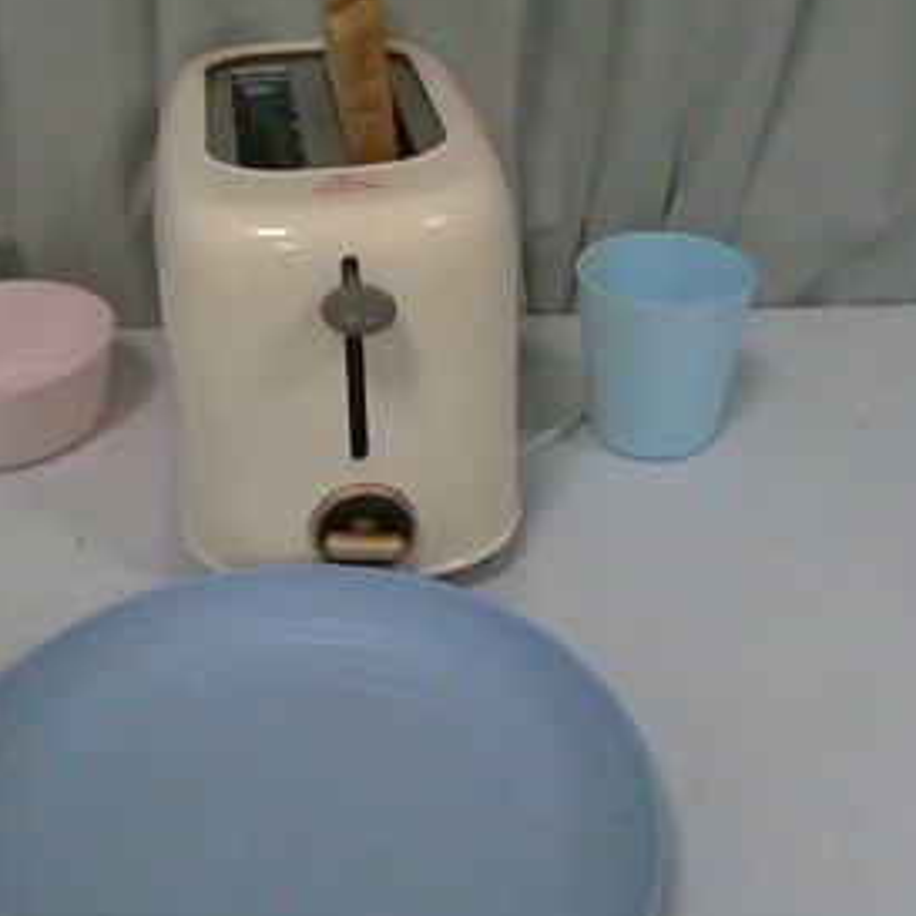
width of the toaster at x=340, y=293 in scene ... 12.6 cm
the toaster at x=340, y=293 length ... 18.0 cm
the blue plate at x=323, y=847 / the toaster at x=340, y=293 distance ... 17.5 cm
